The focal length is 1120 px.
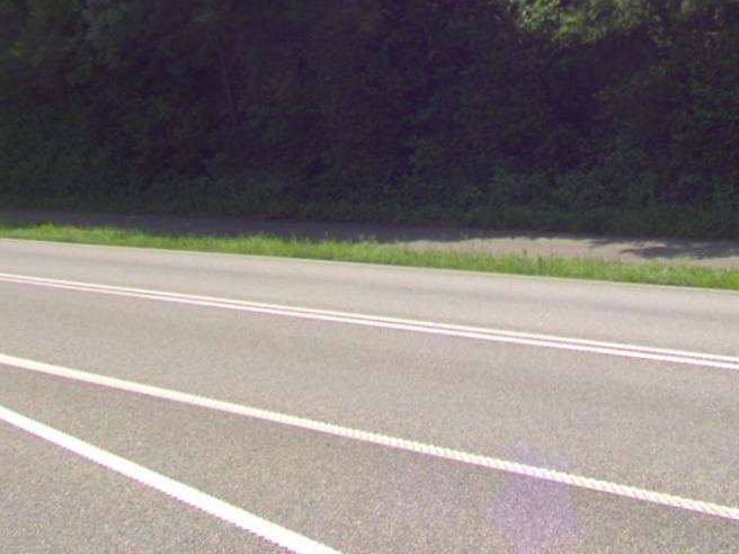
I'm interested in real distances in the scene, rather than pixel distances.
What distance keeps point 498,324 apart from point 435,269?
547 centimetres

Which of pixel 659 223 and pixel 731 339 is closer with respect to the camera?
pixel 731 339

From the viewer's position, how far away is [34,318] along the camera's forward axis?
11.5m

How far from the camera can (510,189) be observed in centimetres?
2396

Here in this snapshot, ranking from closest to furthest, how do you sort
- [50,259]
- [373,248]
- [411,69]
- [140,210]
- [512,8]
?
[50,259]
[373,248]
[512,8]
[411,69]
[140,210]

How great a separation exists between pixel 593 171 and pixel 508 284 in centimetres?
1070

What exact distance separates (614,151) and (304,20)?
28.9 ft

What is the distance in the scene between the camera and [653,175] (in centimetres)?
2180

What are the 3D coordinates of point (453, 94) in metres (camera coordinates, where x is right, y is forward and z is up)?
(2.08, 27.16, 4.36)

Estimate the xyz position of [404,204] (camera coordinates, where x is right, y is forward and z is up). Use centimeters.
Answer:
(84, 2599, 165)

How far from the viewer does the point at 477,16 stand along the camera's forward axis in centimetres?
2503

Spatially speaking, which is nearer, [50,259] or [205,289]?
[205,289]

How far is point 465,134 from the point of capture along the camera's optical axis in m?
25.9

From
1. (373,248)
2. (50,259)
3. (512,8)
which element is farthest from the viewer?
(512,8)

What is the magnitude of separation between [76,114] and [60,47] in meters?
2.69

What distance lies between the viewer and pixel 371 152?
27.5 meters

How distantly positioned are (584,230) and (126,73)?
1876 cm

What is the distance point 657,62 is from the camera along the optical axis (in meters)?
23.6

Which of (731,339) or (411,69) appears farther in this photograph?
(411,69)

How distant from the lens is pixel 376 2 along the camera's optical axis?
85.8 ft

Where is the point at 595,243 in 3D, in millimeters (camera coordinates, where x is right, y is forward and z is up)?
(4172, 20544, 599)

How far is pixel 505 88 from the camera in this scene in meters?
24.6

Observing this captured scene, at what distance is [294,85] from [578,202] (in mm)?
13291
